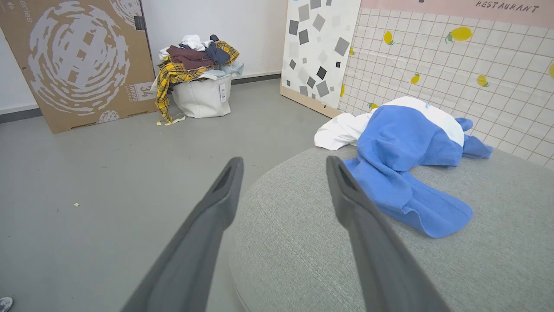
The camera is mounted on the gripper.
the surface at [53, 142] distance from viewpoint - 106.0 centimeters
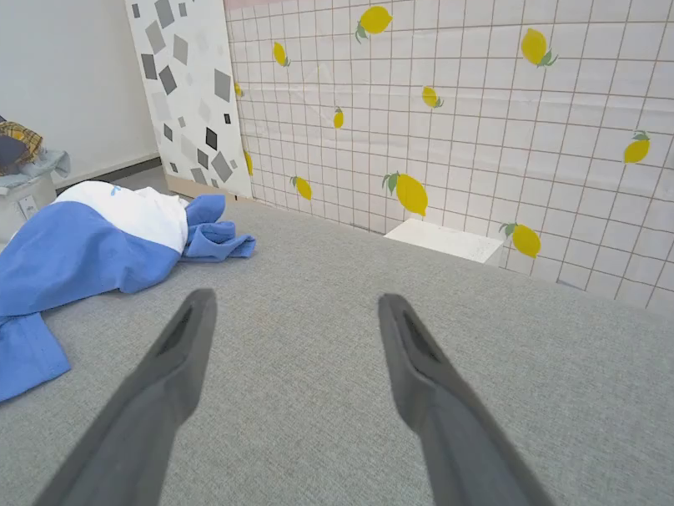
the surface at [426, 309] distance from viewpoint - 33.1 centimeters
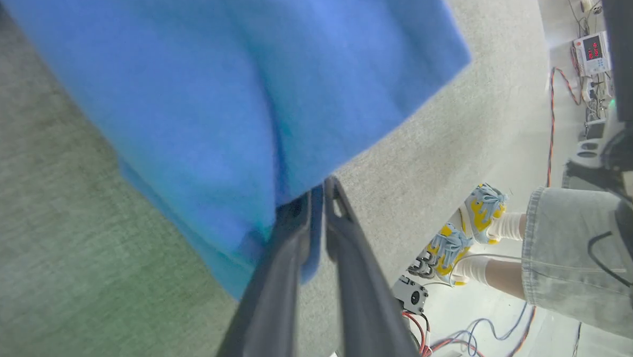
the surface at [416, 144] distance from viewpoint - 17.5 centimeters
